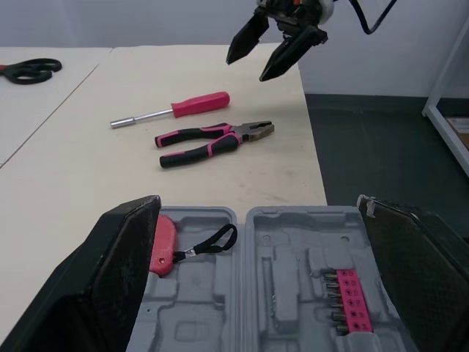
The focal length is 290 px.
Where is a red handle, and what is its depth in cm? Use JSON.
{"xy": [217, 100], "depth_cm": 42.5}
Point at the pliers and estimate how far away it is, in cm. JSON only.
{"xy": [230, 136], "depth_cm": 35.6}
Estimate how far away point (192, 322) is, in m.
0.212
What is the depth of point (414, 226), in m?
0.072
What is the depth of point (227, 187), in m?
0.319
